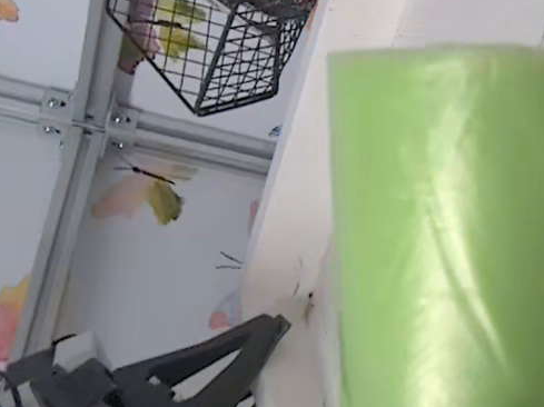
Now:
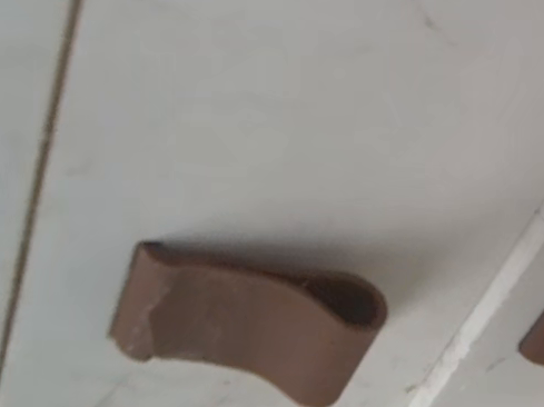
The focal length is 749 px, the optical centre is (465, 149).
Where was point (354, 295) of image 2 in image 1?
moved
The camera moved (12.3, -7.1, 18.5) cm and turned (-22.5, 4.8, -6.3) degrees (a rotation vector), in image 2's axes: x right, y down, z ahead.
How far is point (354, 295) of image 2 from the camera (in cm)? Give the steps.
Match in image 1: it moved, so can't triangulate
Estimated depth: about 11.7 cm
